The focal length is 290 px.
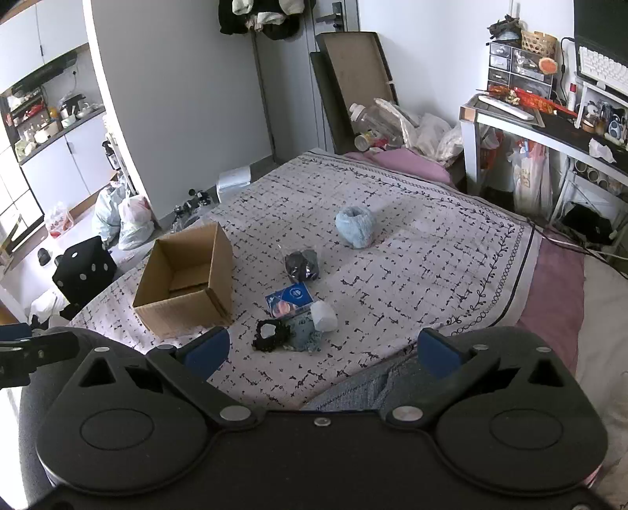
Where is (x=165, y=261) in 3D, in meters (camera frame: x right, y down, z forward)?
(-0.346, 0.005, 0.582)

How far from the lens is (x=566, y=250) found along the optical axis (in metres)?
0.500

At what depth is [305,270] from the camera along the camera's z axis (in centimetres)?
50.8

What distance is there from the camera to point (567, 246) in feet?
1.643

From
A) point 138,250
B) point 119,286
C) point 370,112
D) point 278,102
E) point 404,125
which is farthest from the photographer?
point 278,102

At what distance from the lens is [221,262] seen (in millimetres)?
523

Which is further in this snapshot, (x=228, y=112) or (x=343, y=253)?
(x=228, y=112)

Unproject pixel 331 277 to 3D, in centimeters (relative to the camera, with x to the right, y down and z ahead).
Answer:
(1.6, 3.5, 53.4)

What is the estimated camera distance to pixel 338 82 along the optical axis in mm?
902

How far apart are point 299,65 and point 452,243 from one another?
1.362 meters

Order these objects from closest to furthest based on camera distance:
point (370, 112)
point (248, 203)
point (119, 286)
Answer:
point (119, 286), point (248, 203), point (370, 112)

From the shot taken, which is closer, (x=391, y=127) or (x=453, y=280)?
(x=453, y=280)

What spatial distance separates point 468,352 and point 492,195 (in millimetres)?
1127

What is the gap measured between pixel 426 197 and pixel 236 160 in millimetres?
1441

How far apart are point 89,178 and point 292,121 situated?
190.9 cm

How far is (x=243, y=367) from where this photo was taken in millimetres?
416

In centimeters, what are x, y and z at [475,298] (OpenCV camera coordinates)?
(26.9, 7.0, 46.2)

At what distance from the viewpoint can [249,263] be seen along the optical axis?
23.98 inches

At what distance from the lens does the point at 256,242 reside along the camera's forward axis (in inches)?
25.76

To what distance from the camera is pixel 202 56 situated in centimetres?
123.8

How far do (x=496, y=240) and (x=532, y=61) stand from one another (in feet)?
2.101

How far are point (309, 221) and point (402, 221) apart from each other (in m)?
0.215

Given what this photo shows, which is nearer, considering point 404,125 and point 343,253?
point 343,253
